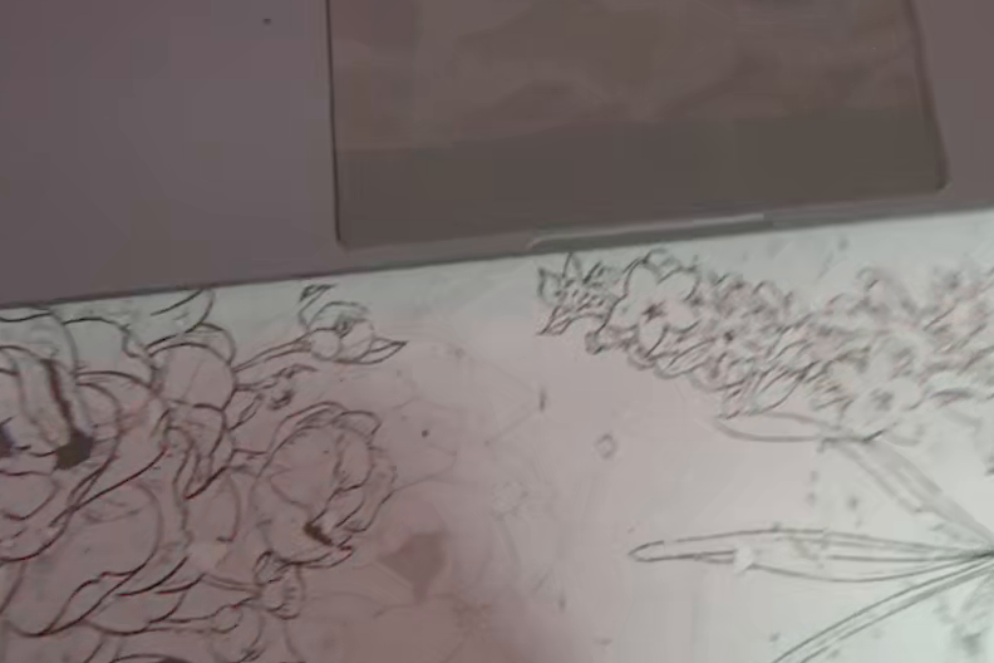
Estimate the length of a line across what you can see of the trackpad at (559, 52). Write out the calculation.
Physical span ≈ 13.6 cm
Edges: (331, 69), (913, 26)
Span in pixels = √((913 - 331)² + (69 - 26)²) = 584 px
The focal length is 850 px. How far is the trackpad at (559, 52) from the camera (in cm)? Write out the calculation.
Depth = focal length · physical span / span in pixels = 850 · 13.6 / 584 = 19.8 cm
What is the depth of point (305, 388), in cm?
18.5
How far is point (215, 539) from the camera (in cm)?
17.8
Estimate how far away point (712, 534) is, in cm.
18.3
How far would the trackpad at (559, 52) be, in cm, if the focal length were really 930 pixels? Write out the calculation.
Depth = focal length · physical span / span in pixels = 930 · 13.6 / 584 = 21.7 cm
